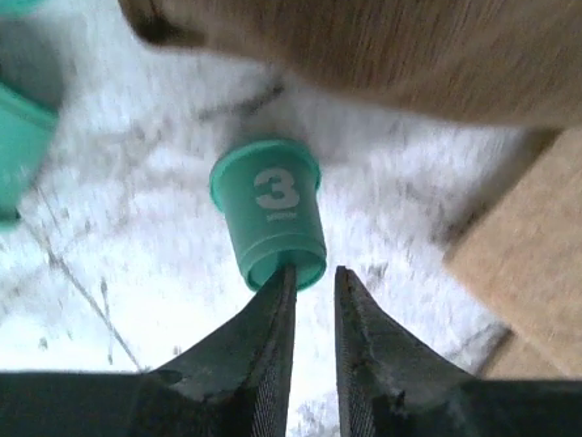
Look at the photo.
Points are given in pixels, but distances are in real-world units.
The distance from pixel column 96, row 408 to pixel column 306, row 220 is 116 mm.
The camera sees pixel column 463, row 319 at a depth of 201 mm.
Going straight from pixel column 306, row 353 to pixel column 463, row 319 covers 64 mm.
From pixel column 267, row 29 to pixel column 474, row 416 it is 69 mm.
